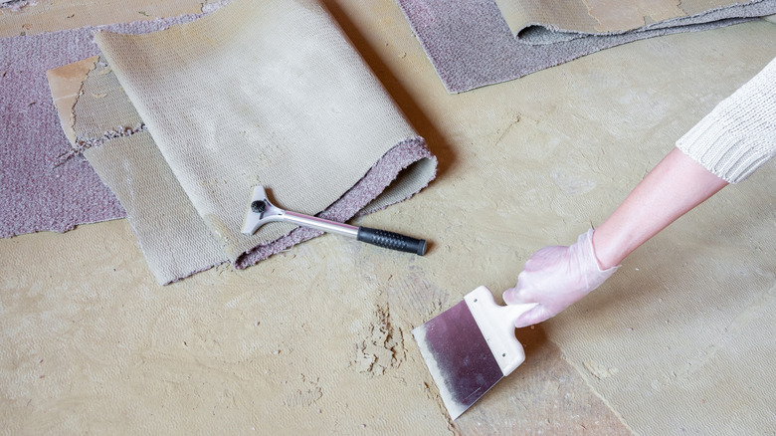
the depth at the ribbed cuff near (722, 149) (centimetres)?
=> Approximately 79.3 centimetres
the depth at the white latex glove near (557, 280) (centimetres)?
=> Approximately 95.2 centimetres
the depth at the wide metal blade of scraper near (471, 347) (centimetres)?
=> Approximately 103.3 centimetres
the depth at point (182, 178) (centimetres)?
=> Approximately 116.0 centimetres
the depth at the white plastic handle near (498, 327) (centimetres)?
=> Approximately 102.9 centimetres
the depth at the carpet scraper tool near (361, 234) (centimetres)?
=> Approximately 113.6 centimetres
